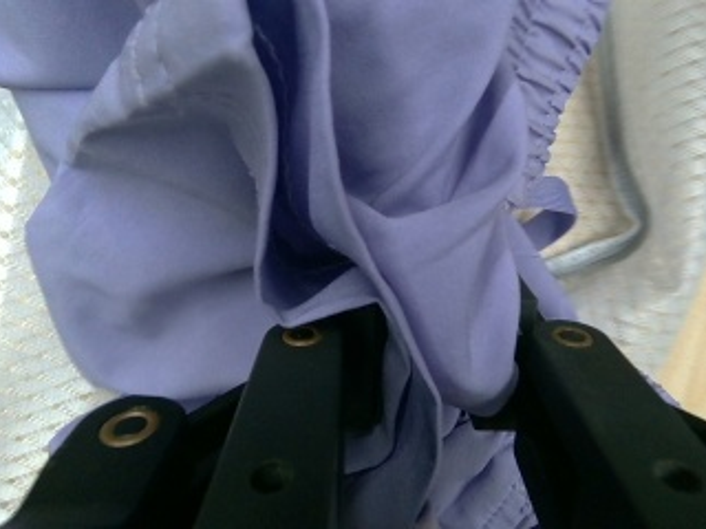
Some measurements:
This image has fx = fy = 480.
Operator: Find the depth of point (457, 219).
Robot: 74 mm
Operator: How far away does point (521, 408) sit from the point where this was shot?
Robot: 74 mm
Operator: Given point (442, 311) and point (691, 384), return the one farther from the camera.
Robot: point (691, 384)
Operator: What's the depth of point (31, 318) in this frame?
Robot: 160 mm
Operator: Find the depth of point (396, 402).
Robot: 80 mm
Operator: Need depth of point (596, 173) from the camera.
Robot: 174 mm
